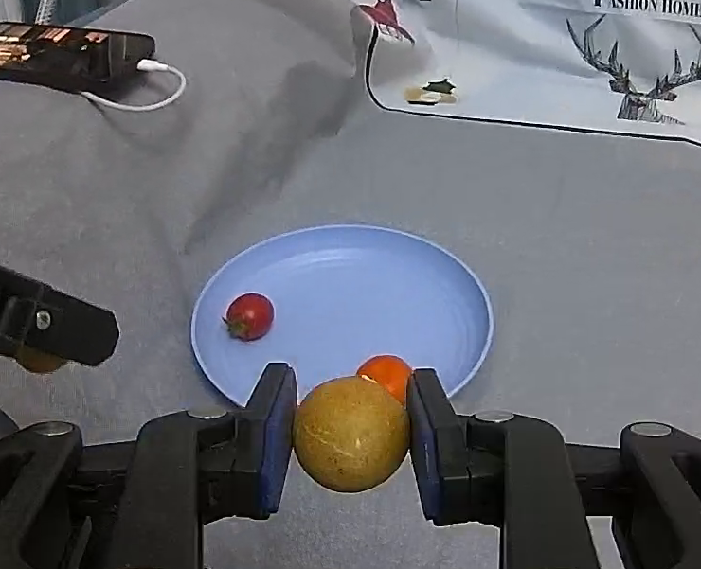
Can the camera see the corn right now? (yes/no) no
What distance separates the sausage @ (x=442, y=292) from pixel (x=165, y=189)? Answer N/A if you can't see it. N/A
Where in the image do you see a yellow-brown fruit, and how far from the camera (in millimeters)? Answer N/A if you can't see it. (x=350, y=434), 119 millimeters
what is distance of pixel (x=347, y=210) to the camera ~605 millimeters
